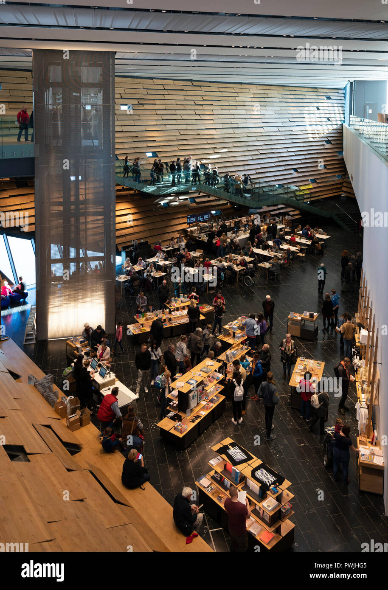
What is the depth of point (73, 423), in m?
9.188
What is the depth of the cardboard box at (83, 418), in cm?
933.6
